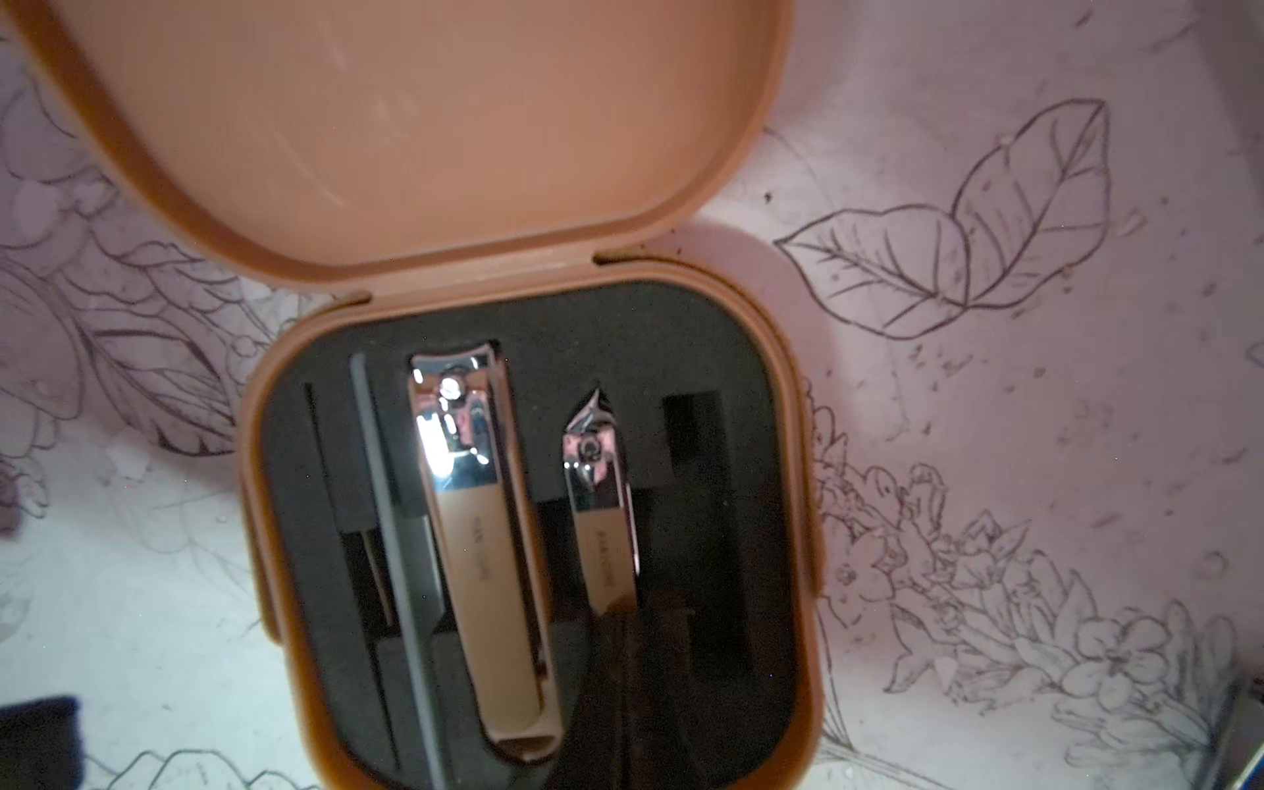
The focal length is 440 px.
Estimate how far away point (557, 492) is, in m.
0.086
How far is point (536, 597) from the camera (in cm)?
8.9
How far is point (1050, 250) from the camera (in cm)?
9.0
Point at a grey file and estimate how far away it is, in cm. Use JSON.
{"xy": [396, 547], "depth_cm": 8.7}
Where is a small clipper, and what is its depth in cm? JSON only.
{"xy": [598, 520], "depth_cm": 8.7}
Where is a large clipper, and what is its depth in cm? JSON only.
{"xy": [478, 547], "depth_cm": 8.5}
